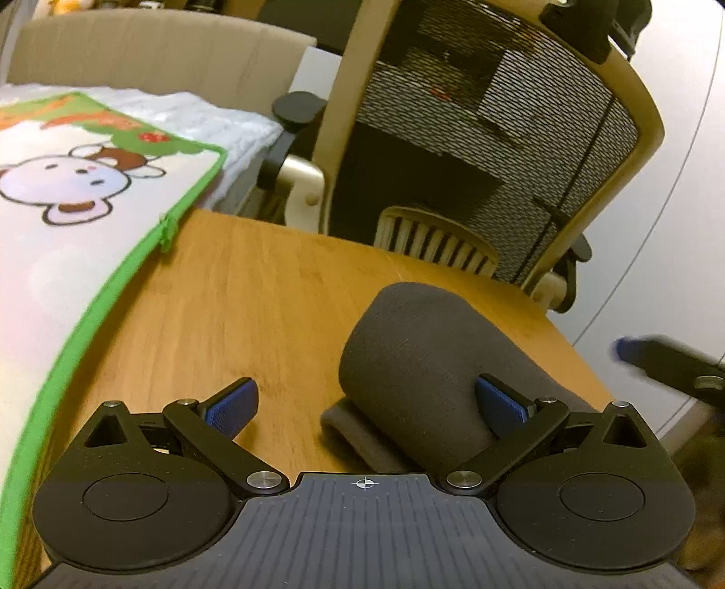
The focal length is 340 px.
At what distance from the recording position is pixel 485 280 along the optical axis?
0.46 metres

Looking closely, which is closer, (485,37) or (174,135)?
(485,37)

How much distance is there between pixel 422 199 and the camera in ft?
1.49

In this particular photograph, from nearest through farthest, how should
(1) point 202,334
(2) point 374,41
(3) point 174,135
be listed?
(1) point 202,334
(2) point 374,41
(3) point 174,135

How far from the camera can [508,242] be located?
1.580ft

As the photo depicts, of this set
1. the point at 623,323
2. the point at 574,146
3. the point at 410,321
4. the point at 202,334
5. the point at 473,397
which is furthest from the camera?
the point at 623,323

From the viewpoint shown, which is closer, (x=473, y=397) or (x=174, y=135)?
(x=473, y=397)

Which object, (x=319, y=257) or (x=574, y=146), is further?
(x=574, y=146)

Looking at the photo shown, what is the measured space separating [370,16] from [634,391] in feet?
2.96

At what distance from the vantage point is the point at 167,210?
0.25 meters

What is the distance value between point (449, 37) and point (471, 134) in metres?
0.14

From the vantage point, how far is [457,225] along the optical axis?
1.493 ft

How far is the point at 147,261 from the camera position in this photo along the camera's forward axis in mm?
212

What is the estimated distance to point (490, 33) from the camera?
0.28m

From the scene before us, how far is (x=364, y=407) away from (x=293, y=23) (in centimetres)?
153.4

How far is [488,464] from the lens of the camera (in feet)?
0.21

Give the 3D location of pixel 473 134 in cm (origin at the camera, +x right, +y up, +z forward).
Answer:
(14.2, 21.4, 38.9)

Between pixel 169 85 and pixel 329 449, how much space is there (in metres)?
1.22

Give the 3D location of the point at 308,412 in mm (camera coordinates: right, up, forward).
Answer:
(-30, -61, 176)

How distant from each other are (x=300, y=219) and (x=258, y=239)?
15.0cm

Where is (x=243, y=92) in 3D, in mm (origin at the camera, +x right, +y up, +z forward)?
(-397, 673, 905)

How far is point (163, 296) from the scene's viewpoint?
7.67 inches

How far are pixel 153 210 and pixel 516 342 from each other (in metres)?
0.38
